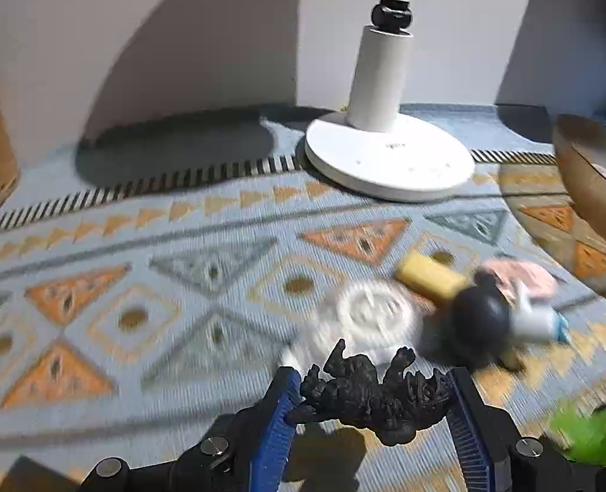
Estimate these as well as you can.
Is the gap between the camera and point [92, 132] smaller than 20 centimetres? Write 1 for yes and 0 for no.
0
Let me know the depth of point [417, 406]. [cm]
9.5
Point [102, 243] and point [169, 372]: which is further from the camera?
point [102, 243]
In this picture, how far from the camera is point [429, 224], in cm?
26.2
